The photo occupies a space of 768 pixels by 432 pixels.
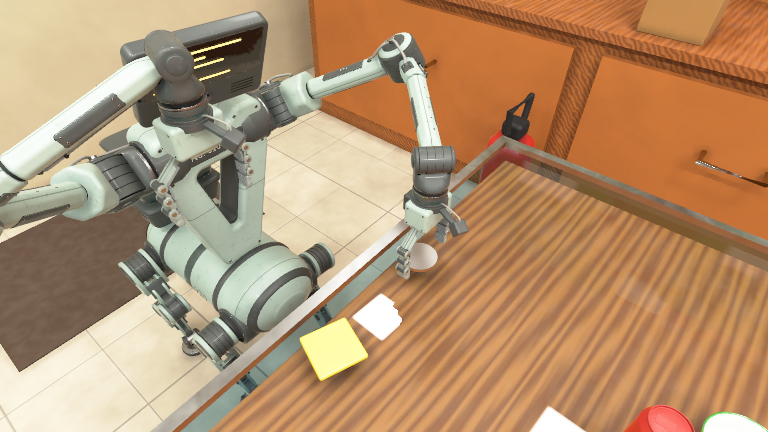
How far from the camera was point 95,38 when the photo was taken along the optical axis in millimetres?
2254

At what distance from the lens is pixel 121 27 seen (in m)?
2.324

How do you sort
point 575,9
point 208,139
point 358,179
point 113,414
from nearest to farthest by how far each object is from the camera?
point 208,139 → point 113,414 → point 575,9 → point 358,179

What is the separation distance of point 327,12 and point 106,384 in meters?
2.022

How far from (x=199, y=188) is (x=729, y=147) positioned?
5.631 feet

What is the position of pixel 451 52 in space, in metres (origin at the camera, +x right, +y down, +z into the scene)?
(0.312, -0.756, 2.089)

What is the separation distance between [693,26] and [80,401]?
7.956 ft

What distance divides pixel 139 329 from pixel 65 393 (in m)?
0.297

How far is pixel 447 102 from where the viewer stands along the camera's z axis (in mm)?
2252

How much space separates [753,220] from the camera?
5.379 feet

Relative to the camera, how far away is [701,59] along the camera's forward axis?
4.892 feet

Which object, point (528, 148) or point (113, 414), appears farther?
point (113, 414)

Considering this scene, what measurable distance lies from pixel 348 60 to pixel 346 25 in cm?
19.1

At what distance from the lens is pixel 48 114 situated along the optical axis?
88.23 inches

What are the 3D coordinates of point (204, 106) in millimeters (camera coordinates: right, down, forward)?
(-243, -148, 612)

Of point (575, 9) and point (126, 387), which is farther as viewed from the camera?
point (575, 9)

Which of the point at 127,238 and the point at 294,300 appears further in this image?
the point at 127,238

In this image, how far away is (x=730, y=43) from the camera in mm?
1569

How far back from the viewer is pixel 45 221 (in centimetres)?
216.0

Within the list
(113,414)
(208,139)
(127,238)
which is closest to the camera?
(208,139)

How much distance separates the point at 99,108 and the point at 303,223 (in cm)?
165.4

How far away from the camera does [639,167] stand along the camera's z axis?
1806 millimetres

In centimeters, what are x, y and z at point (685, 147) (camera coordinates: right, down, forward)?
(110.7, -25.2, 166.0)
